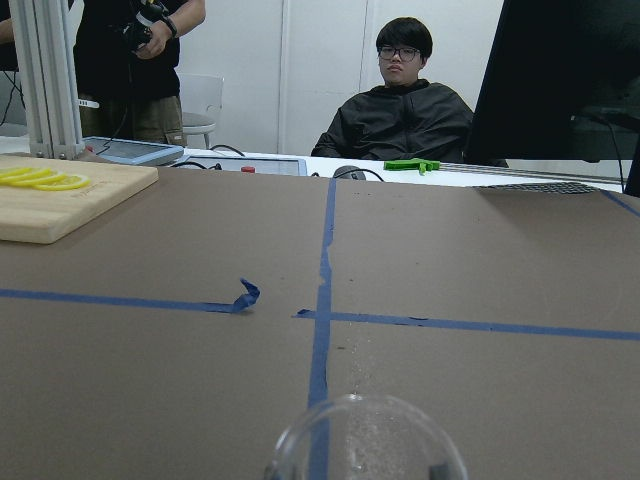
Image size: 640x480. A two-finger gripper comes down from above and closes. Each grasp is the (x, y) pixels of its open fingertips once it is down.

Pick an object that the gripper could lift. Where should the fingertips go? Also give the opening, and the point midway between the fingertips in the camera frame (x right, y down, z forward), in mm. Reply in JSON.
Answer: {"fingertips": [[230, 282], [268, 317]], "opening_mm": 58, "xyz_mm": [-51, 43, 324]}

